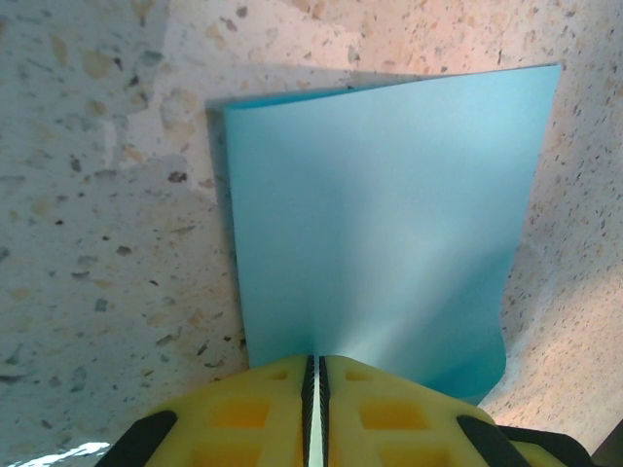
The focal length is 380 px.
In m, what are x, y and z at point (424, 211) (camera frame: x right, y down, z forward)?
(0.028, -0.005, 0.093)

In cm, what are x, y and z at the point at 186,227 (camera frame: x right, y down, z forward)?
(-2.1, -0.1, 6.3)

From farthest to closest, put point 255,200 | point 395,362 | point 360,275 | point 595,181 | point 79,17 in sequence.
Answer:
point 595,181
point 395,362
point 360,275
point 255,200
point 79,17

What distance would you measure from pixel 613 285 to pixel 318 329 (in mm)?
195

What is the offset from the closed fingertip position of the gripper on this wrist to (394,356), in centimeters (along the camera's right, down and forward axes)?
(2.3, 0.2, 1.9)

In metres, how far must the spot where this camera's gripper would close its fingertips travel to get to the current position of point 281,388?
0.023

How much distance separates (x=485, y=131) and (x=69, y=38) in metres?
0.087

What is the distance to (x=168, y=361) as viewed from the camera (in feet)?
0.235

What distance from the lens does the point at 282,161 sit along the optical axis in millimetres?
67

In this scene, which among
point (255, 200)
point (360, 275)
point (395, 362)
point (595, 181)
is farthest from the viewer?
point (595, 181)

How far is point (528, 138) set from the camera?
0.105 metres

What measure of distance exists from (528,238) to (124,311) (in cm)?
12.5

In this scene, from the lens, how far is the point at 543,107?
103 mm

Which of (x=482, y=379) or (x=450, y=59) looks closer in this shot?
(x=450, y=59)

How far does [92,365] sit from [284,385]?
0.111 feet

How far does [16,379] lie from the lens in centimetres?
5.8

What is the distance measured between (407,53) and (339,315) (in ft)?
0.194

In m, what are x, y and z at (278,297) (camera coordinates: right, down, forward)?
(-0.007, 0.013, 0.079)

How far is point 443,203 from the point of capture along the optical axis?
9.6cm

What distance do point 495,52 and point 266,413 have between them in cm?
9.1

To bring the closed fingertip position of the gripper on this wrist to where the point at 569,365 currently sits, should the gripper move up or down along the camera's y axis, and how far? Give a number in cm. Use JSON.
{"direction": "down", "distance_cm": 4.2}

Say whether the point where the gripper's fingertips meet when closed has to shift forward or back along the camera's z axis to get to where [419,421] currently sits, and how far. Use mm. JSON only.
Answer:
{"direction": "back", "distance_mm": 28}

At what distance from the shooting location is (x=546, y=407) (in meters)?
0.222

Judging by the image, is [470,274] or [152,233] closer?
[152,233]

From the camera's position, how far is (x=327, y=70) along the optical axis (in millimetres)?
66

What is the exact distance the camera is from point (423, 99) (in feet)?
0.258
